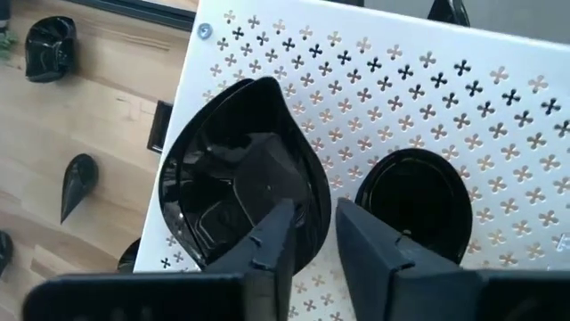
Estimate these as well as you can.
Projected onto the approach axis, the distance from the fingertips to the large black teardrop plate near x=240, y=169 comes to 4 cm.
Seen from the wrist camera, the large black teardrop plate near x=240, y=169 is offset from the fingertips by 4 cm to the left.
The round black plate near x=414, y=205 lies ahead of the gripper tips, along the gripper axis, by 2 cm.
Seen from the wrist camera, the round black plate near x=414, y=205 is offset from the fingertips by 5 cm to the right.
